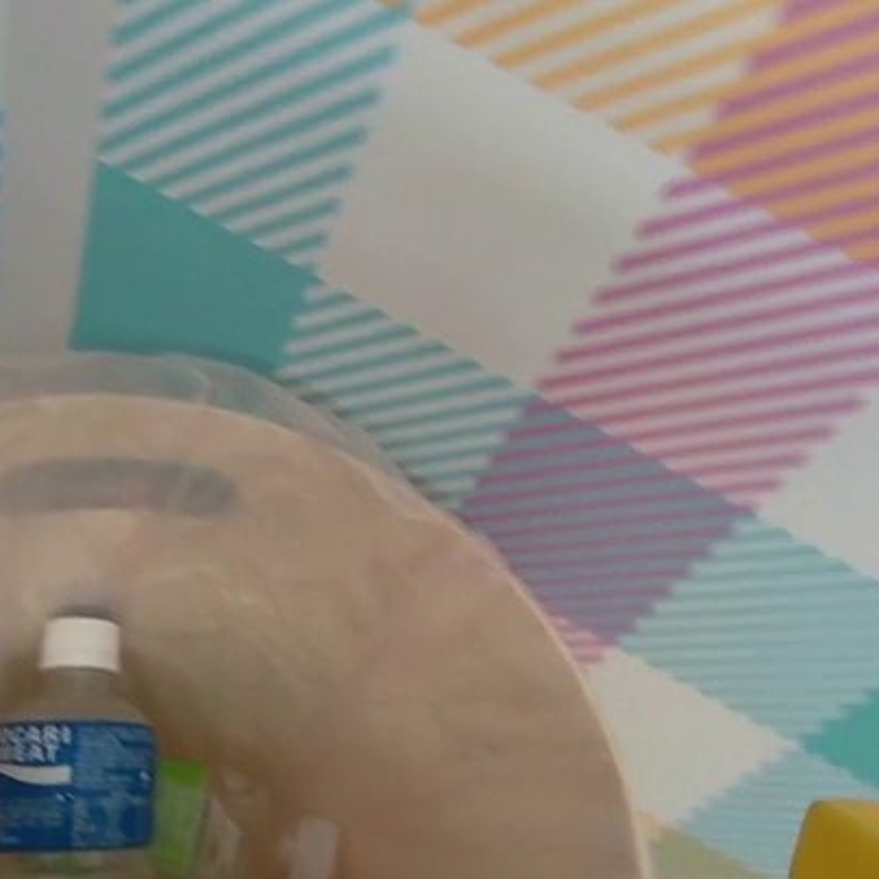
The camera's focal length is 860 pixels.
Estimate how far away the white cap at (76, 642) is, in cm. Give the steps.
Physical span ≈ 2.9 cm
Opposite edges: (42, 642), (119, 644)
Apparent span = √((119 - 42)² + (644 - 642)²) = 77 px
Distance from the camera = focal length · physical span / apparent span = 860 · 2.9 / 77 = 32.4 cm
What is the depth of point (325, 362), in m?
0.32
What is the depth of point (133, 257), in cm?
31.9
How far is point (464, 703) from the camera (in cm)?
30.7
